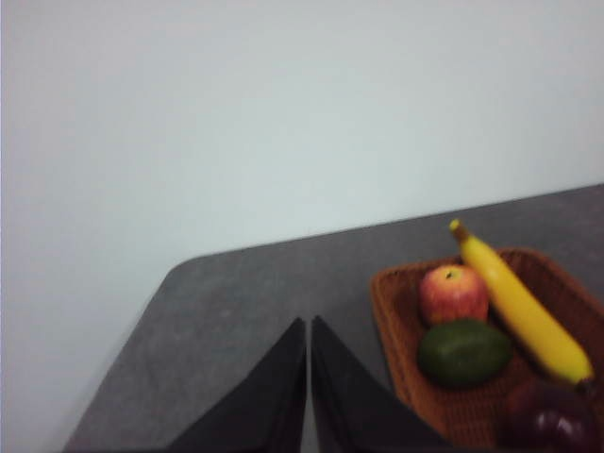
- Find the distance between the banana at <519, 306> and the camera. (in millimeters)
- 408 mm
- Estimate the distance between the camera and the red-and-yellow apple at <453, 293>. (in millimeters)
- 415 mm
- Report the depth value at the dark green fruit at <464, 352>. (in millimeters)
- 364 mm
- Let me check the distance from the banana at <519, 306> to the red-and-yellow apple at <453, 293>. (in millimeters)
- 61 mm
